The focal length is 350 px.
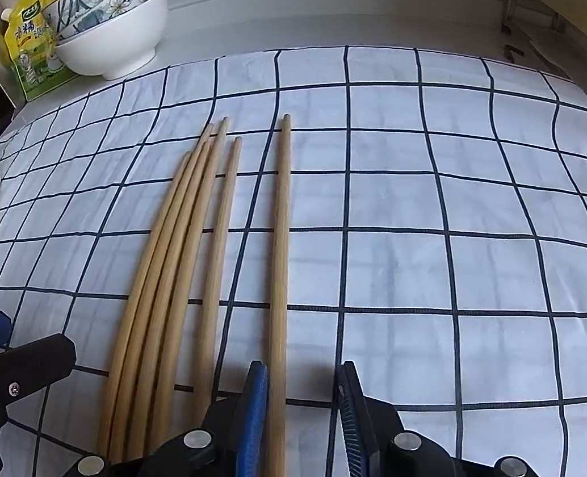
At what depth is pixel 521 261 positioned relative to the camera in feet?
0.452

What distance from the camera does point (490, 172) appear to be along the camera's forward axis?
0.173 m

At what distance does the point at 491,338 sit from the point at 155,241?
165 millimetres

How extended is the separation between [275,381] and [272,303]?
3.3 cm

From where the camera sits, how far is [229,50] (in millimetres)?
319

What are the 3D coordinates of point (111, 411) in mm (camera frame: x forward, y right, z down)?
(120, -79, 70)

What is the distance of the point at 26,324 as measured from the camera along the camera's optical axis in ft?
0.515

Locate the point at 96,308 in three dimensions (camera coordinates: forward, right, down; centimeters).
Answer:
(15.7, -10.2, 3.3)

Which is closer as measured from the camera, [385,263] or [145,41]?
[385,263]

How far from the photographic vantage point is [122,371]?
131 mm

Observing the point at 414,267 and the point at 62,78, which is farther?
the point at 62,78

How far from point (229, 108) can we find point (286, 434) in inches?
8.22

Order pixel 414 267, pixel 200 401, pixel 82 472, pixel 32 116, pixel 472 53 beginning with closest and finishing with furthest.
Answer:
pixel 82 472 → pixel 200 401 → pixel 414 267 → pixel 472 53 → pixel 32 116

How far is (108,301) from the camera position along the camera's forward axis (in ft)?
0.518

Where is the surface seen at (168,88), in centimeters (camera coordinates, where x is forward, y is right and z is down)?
(25.1, -9.9, -12.4)

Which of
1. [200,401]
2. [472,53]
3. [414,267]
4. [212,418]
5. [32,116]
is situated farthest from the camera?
[32,116]

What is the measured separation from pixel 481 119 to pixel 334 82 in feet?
0.327

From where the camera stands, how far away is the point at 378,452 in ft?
0.222

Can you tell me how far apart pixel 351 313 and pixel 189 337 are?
69mm

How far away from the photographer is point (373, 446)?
0.070 m

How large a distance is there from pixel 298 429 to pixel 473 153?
6.90 inches

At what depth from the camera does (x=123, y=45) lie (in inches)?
11.30
